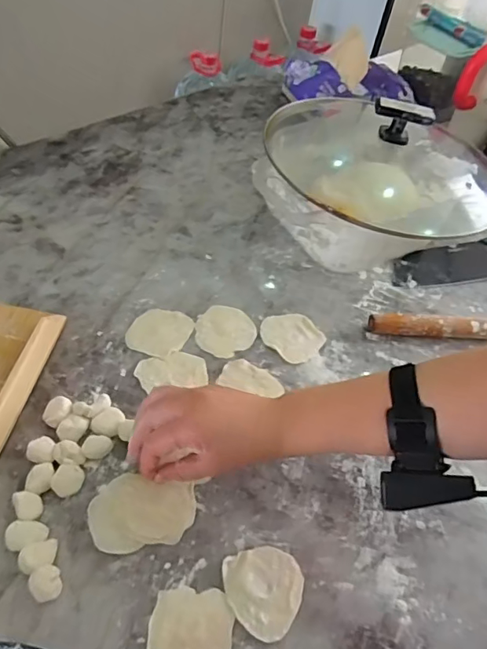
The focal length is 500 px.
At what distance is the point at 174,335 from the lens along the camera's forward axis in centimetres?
59.0

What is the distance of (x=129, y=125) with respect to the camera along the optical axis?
84.6 centimetres

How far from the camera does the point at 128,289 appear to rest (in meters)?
0.62

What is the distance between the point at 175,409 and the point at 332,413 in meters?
0.14

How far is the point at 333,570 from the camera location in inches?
17.90

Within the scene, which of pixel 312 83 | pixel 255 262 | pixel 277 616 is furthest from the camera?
pixel 312 83

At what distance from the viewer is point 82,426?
49.3cm

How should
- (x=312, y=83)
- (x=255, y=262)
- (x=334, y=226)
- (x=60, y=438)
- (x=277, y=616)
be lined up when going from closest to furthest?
(x=277, y=616)
(x=60, y=438)
(x=334, y=226)
(x=255, y=262)
(x=312, y=83)

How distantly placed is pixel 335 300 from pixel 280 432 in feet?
0.90

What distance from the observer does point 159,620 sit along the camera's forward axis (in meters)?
0.41

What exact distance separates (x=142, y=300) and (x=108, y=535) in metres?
0.28

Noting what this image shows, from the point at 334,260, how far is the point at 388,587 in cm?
37.8

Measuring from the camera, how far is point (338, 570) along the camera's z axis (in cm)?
45.6

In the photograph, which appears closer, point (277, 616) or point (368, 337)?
point (277, 616)

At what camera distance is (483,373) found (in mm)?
386

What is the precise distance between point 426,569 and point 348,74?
769 mm

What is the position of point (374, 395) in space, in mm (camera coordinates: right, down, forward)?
(108, 59, 427)

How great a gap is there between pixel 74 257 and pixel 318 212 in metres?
0.32

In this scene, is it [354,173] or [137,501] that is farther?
[354,173]

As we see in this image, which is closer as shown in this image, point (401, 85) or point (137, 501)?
point (137, 501)

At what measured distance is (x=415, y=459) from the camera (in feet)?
1.36

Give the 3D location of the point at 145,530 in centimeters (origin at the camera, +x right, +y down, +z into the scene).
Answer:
(-8.8, 18.4, 45.0)

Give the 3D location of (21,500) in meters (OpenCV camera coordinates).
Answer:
(-0.199, 0.157, 0.443)
